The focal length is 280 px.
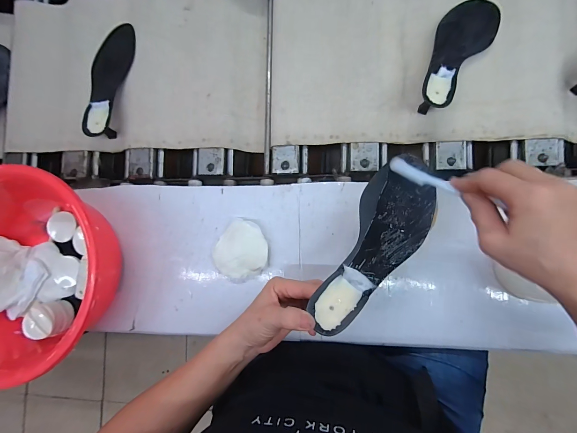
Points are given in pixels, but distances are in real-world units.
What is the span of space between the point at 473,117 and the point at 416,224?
0.828ft

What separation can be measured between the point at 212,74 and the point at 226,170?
17.2cm

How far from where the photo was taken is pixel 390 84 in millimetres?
461

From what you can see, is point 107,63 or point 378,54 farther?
point 107,63

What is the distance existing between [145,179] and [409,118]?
0.471 m

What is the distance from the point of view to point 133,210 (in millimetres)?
461

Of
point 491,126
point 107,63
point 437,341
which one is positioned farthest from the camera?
point 107,63

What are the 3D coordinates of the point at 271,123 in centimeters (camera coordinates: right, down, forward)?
(-2.9, -16.2, 48.4)

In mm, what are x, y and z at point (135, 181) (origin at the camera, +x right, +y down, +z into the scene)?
(-281, -65, 507)

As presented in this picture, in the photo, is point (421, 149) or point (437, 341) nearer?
point (437, 341)

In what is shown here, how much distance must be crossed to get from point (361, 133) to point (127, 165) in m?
0.423

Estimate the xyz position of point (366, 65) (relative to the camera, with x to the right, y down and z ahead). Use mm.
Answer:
(129, -252, 461)

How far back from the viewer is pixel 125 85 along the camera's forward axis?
0.519 metres

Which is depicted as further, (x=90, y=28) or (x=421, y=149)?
(x=90, y=28)

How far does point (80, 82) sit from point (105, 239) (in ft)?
1.108

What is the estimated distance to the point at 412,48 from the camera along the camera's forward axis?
0.458 metres

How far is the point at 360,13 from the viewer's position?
46.6 cm

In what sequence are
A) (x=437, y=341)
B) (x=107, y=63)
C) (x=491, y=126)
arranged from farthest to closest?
(x=107, y=63)
(x=491, y=126)
(x=437, y=341)

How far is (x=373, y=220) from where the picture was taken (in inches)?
12.72

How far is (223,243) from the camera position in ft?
1.386

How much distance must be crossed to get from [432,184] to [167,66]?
0.489m

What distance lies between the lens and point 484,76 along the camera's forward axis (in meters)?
0.437

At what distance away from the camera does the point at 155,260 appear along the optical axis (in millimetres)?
452
